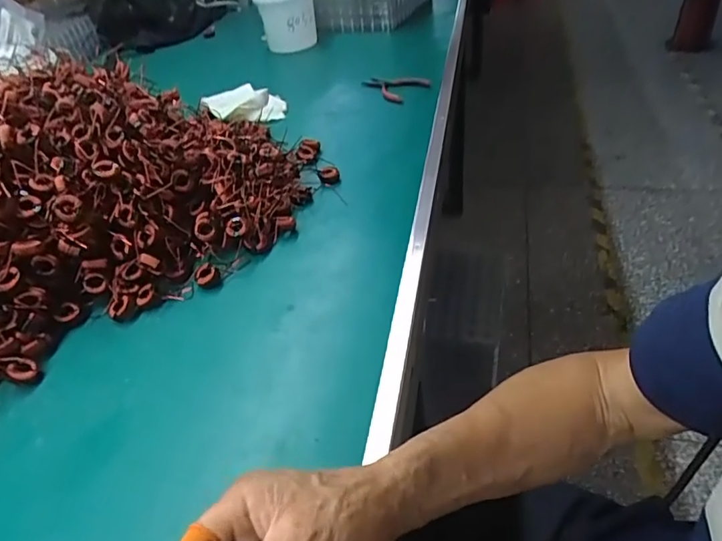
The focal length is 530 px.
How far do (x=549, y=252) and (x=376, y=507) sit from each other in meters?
1.443

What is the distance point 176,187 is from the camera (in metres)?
0.596

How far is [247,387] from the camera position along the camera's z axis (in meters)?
0.451

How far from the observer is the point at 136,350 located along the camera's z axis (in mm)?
497

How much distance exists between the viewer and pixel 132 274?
55.5cm

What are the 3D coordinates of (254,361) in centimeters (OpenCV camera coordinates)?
(-9.6, 8.1, 47.3)

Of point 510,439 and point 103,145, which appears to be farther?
point 103,145

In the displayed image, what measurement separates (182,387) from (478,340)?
28.48 inches

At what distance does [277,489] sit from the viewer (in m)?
0.287

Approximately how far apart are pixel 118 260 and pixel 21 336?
113 millimetres

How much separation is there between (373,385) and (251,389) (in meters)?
0.105

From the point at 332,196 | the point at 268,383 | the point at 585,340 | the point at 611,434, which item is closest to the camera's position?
the point at 611,434

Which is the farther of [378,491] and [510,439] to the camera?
[510,439]

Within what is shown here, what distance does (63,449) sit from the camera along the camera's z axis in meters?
0.425

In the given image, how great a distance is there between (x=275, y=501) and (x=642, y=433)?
28.0 centimetres

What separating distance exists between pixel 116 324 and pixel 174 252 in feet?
0.301

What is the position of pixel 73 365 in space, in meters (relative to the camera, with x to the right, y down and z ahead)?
(-0.273, 0.090, 0.499)

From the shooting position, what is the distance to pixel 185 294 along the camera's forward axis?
0.545 metres

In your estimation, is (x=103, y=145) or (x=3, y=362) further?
(x=103, y=145)

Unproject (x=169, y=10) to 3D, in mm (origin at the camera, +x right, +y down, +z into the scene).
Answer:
(-467, -635, 1281)

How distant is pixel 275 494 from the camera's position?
0.936 feet

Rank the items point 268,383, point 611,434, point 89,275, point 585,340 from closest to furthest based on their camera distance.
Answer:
point 611,434 → point 268,383 → point 89,275 → point 585,340

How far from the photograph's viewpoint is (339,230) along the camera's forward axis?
601mm
